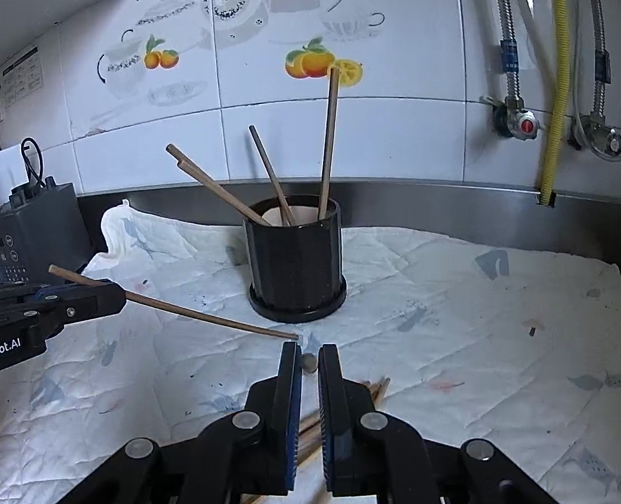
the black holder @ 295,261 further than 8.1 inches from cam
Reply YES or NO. YES
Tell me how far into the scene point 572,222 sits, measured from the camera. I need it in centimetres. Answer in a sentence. From the viewpoint of this photo, point 572,222 is 38.2 centimetres away.
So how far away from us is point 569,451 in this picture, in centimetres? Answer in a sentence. In camera coordinates, point 569,451 has a depth of 17.3 centimetres.
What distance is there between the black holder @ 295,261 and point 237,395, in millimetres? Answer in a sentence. The segment joining the black holder @ 295,261 and point 237,395 has a length of 140 millimetres.
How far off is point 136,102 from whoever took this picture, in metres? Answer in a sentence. The distance between the lens and point 136,102 is 0.466 metres.
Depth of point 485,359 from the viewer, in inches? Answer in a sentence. From where the picture was taken, point 485,359 is about 11.3 inches away.
